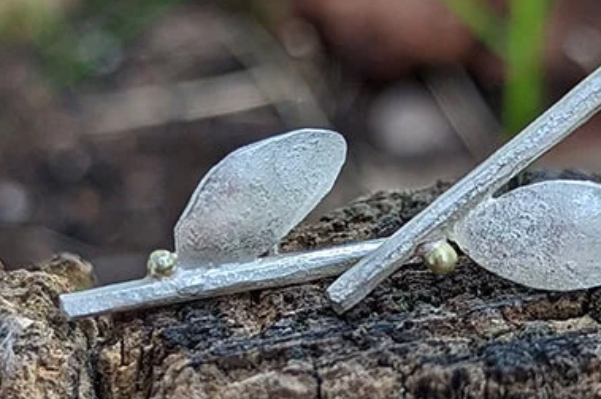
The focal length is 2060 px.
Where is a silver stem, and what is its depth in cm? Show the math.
Pixel: (216, 279)
Edges: (64, 307), (381, 241)
Size in the image = √((381 - 64)² + (307 - 241)²) = 324 px
Actual size ≈ 2.0 cm
Depth = focal length × actual size / size in the image = 2060 × 2.0 / 324 = 12.7 cm
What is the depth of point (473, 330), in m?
0.124
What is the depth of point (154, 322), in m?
0.126
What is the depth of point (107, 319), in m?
0.127
